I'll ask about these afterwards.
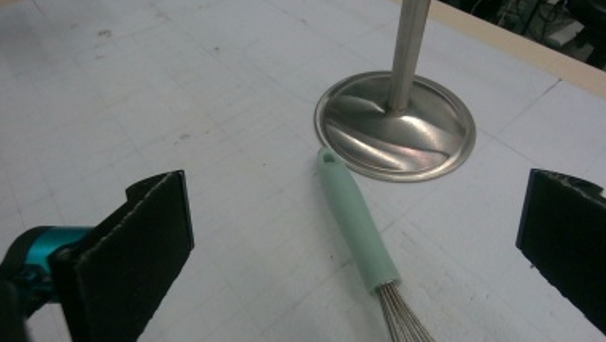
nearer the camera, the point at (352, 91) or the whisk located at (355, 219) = whisk located at (355, 219)
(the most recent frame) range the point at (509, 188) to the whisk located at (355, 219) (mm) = 135
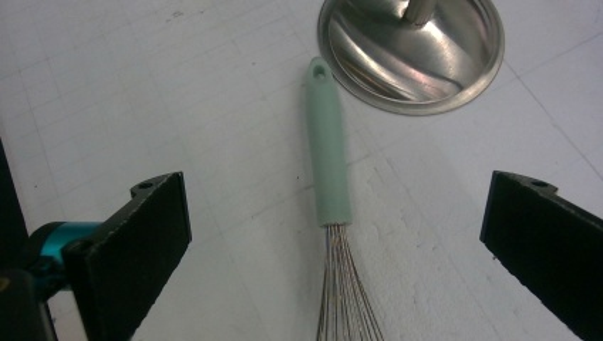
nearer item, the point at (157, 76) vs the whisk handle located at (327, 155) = whisk handle located at (327, 155)
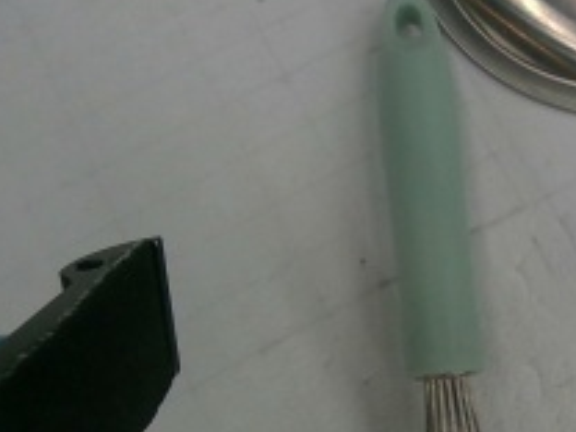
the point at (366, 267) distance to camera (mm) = 189
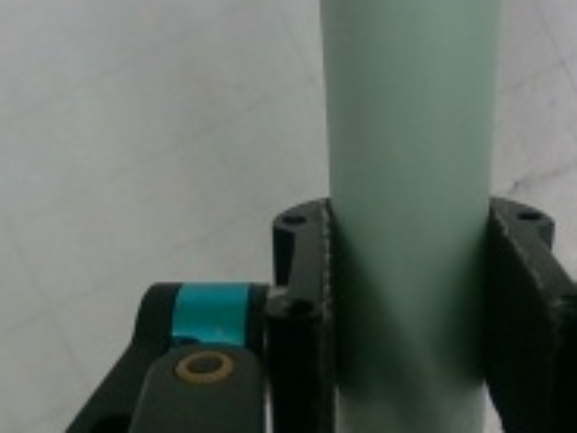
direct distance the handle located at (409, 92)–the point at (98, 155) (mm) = 90
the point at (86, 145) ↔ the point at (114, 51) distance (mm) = 20
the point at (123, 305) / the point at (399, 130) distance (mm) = 90
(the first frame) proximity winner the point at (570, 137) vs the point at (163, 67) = point at (570, 137)
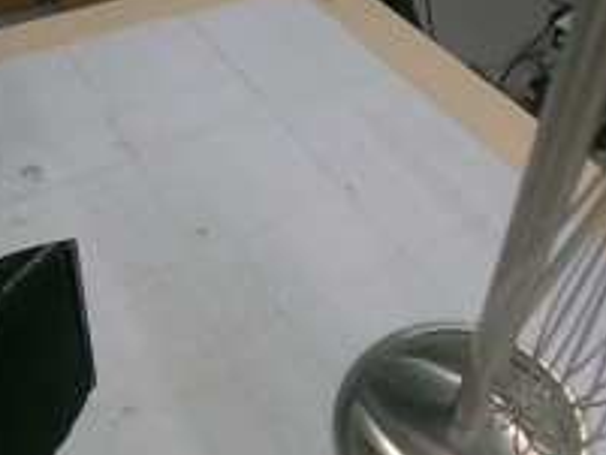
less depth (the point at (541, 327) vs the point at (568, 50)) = point at (568, 50)
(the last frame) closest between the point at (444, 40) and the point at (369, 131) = point at (369, 131)
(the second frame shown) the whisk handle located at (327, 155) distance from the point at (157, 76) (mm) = 154
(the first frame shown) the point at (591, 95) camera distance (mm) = 330
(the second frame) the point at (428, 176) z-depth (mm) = 216
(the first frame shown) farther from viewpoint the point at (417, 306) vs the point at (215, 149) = point at (215, 149)
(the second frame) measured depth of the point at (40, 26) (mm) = 261
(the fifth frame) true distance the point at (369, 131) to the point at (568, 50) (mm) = 368
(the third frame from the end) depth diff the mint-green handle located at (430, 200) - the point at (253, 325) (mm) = -25
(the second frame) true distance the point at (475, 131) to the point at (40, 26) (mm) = 363
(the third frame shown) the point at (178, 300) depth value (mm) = 197
